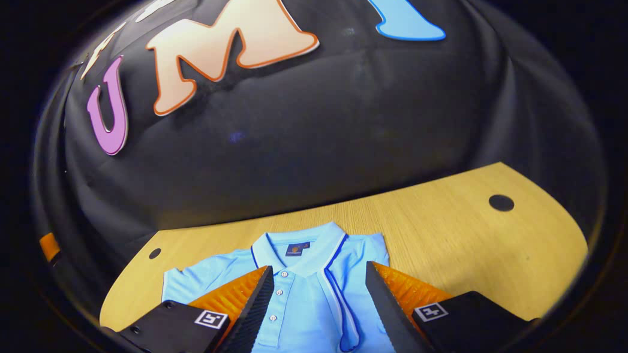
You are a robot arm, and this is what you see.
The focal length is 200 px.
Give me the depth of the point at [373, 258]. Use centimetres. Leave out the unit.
23.5
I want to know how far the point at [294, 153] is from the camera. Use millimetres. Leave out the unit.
351
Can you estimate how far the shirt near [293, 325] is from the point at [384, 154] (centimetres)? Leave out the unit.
35.7
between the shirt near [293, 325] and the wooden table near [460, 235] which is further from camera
wooden table
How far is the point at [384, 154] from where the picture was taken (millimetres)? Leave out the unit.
352
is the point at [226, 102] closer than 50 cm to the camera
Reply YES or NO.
YES.
